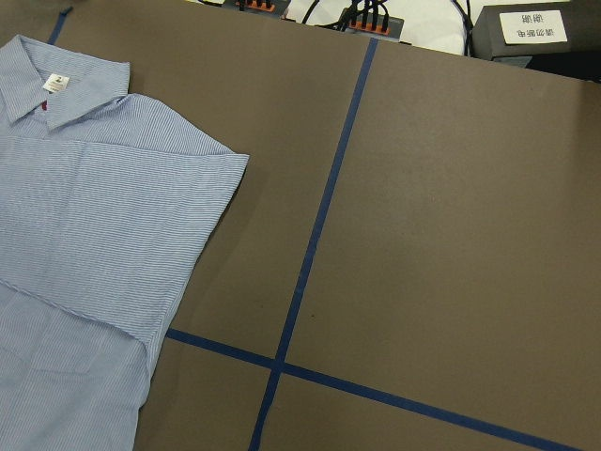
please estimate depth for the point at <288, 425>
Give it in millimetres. Approx. 420 millimetres
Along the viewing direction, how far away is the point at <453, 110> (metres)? Approx. 0.502 metres
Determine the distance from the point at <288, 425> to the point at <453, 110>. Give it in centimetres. Approx. 38.5 centimetres
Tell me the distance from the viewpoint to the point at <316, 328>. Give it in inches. Approx. 17.5 inches
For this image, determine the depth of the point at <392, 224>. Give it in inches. Approx. 18.5 inches
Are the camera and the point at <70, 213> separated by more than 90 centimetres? Nope
